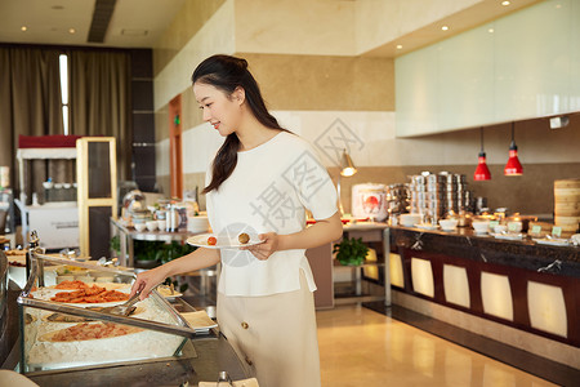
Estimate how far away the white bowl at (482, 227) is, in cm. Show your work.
Opposite edges: (472, 226), (490, 226)
Actual size ≈ 13.9 cm
Size in the image = 490 − 472 = 18 px
Focal length ≈ 660 px
Distance = focal length × actual size / size in the image = 660 × 13.9 / 18 = 509.7 cm
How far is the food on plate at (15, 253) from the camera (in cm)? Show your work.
Opposite edges: (5, 253), (26, 251)
Actual size ≈ 13.0 cm
Size in the image = √((26 − 5)² + (253 − 251)²) = 21 px
Distance = focal length × actual size / size in the image = 660 × 13.0 / 21 = 408.6 cm
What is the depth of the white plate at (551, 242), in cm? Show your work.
Opposite edges: (535, 242), (569, 242)
Actual size ≈ 21.9 cm
Size in the image = 569 − 535 = 34 px
Distance = focal length × actual size / size in the image = 660 × 21.9 / 34 = 425.1 cm
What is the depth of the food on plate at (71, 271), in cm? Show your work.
Opposite edges: (56, 270), (86, 270)
Actual size ≈ 10.6 cm
Size in the image = 86 − 56 = 30 px
Distance = focal length × actual size / size in the image = 660 × 10.6 / 30 = 233.2 cm
